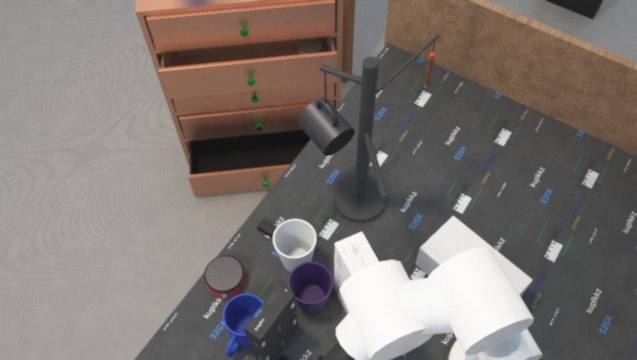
> Work out whether the surface at (x=339, y=88) or the can @ (x=224, y=276) is the more distant one.
the surface at (x=339, y=88)
> How long would a straight line from the surface at (x=339, y=88) to the surface at (x=355, y=211) be in meters?
0.92 m
> Where along the depth axis is the box @ (x=273, y=324), counting from the camera in meters?
1.14 m
> Answer this for the image: the surface at (x=264, y=27) closer to the camera than the mug @ (x=325, y=127)?
no
> How far is the box @ (x=273, y=324) away from the can @ (x=224, y=276) in meters?
0.24 m
> The block @ (x=267, y=227) from the mug @ (x=325, y=127), distance in meters?
0.30 m
> What's the depth of the block @ (x=267, y=227) in this frame in meters?
1.42 m
